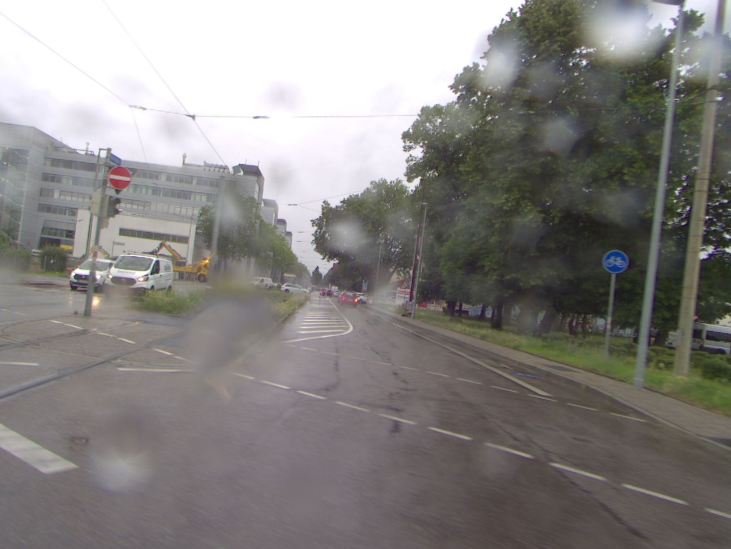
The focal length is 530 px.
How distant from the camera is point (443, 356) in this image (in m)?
15.9

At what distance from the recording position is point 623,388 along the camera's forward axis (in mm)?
12594

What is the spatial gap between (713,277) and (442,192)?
86.7 feet

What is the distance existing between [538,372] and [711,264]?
2095 centimetres

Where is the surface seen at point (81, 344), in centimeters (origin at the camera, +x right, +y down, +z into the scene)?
(-495, 117, 881)

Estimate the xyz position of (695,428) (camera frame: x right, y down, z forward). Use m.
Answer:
(5.57, 2.54, 9.71)

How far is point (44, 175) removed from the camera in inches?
497

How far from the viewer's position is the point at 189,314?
17.8 meters

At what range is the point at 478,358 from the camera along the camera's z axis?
16616 mm

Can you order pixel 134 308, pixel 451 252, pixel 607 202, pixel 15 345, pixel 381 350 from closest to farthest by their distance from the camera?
pixel 15 345
pixel 381 350
pixel 134 308
pixel 607 202
pixel 451 252

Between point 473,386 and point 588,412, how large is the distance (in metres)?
2.01

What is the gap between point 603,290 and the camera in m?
32.7

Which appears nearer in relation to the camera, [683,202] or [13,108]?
[13,108]

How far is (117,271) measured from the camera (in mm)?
21774

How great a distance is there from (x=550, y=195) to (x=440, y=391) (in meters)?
26.3

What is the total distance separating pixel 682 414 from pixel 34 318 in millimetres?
13633

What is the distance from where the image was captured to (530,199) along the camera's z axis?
33787 mm

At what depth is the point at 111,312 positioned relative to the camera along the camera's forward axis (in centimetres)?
1554

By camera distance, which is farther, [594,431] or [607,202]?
[607,202]

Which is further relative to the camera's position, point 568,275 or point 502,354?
point 568,275

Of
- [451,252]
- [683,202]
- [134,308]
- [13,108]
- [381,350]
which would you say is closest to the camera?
[13,108]

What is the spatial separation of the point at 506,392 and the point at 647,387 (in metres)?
4.28

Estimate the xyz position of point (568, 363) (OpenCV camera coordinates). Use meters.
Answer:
(6.04, 2.58, 16.80)
